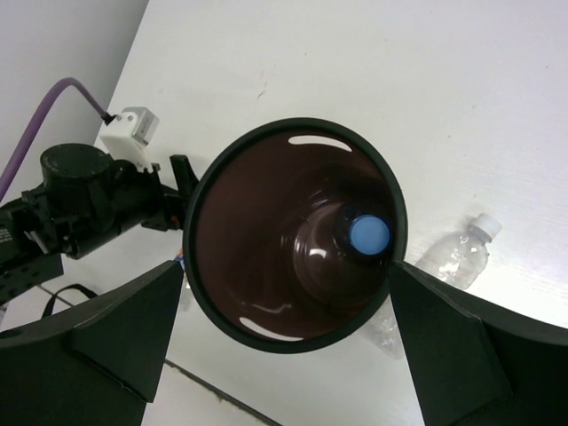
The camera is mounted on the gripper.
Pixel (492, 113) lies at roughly 477 mm from the camera.
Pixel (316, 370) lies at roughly 499 mm from the camera.
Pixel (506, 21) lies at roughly 491 mm from the camera.
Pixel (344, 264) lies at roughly 483 mm from the camera.
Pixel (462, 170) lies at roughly 477 mm from the camera.
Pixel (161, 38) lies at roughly 719 mm from the camera.
